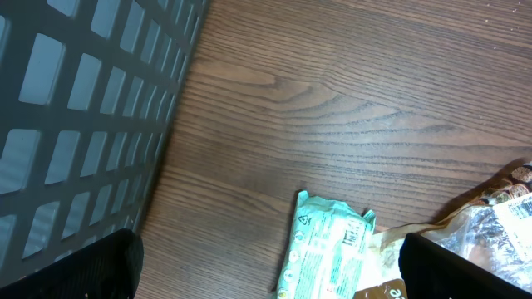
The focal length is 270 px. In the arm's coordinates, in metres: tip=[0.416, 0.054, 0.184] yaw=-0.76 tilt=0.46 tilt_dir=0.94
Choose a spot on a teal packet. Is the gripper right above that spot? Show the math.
Teal packet: at (331, 232)
Going straight down, the gripper lands at: (277, 182)
Offset right in the image: about 0.053 m
Offset up in the image: about -0.045 m
Image right, in the arm's axes = (cos(yaw), sin(yaw)) = (cos(-0.76), sin(-0.76)) = (0.725, -0.689)
Image up, in the arm's axes = (-sin(yaw), cos(yaw)) = (0.689, 0.725)
Move = offset right * image right + offset up * image up = 0.053 * (0.725, -0.689) + (-0.045) * (0.689, 0.725) = (0.007, -0.069) m
Target = tip + move = (0.416, 0.054) + (0.007, -0.069) = (0.423, -0.015) m
Distance to move = sqrt(0.007^2 + (-0.069)^2) = 0.069 m
Lined up (within 0.02 m)? 0.069 >= 0.02, so no
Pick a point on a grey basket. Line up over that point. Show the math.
Grey basket: at (96, 54)
Going straight down, the gripper lands at: (277, 182)
Offset right in the image: about -0.085 m
Offset up in the image: about 0.079 m
Image right, in the arm's axes = (cos(yaw), sin(yaw)) = (cos(-0.76), sin(-0.76)) = (0.725, -0.689)
Image up, in the arm's axes = (-sin(yaw), cos(yaw)) = (0.689, 0.725)
Move = offset right * image right + offset up * image up = -0.085 * (0.725, -0.689) + 0.079 * (0.689, 0.725) = (-0.007, 0.116) m
Target = tip + move = (0.416, 0.054) + (-0.007, 0.116) = (0.409, 0.170) m
Distance to move = sqrt((-0.007)^2 + 0.116^2) = 0.116 m
Lined up to begin with (within 0.02 m)? 0.116 >= 0.02, so no
